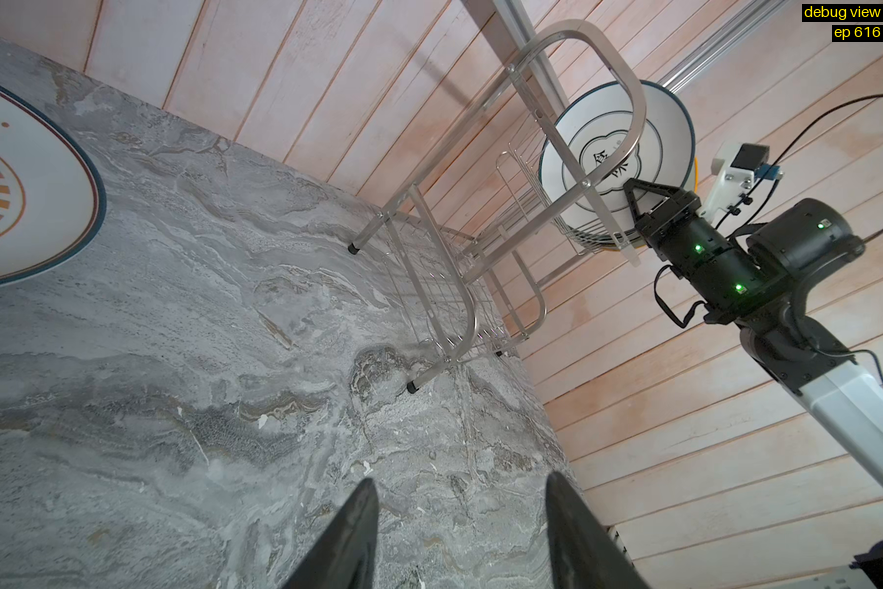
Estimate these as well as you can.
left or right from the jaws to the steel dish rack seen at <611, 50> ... Right
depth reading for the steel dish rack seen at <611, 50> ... 326 mm
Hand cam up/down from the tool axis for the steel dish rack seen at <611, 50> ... Up
